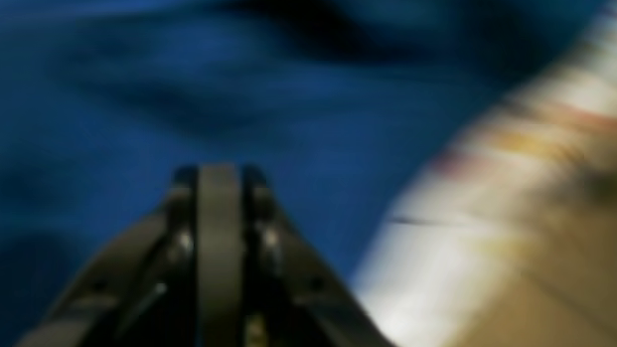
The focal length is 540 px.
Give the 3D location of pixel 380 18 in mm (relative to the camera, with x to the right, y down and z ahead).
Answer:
(25, -57, 219)

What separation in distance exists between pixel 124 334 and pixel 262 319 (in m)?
0.029

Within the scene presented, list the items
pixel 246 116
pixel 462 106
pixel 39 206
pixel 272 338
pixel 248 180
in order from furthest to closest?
pixel 462 106 → pixel 246 116 → pixel 39 206 → pixel 248 180 → pixel 272 338

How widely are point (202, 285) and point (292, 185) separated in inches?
3.90

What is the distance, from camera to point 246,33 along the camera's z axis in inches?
7.85

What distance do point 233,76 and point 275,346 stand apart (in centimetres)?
12.1

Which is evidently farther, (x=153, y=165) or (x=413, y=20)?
(x=413, y=20)

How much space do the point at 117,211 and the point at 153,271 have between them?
0.286ft

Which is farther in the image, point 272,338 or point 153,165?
point 153,165

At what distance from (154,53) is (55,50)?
0.107 ft

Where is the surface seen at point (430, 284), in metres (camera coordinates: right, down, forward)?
(0.043, 0.041, 0.204)

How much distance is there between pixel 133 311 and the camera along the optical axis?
0.078 metres

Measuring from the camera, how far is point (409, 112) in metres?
0.217

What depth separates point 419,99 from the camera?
0.220m

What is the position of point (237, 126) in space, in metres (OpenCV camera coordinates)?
(-0.025, -0.016, 0.190)

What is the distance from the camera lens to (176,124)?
18.2cm

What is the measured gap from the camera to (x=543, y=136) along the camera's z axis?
240 mm

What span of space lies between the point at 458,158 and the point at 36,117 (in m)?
0.154

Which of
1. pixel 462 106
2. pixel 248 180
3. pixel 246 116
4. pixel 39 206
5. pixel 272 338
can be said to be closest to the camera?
pixel 272 338

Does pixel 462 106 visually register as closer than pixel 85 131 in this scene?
No

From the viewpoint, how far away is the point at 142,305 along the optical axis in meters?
0.080

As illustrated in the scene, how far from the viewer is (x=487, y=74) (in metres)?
0.236

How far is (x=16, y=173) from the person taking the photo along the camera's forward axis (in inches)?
6.14
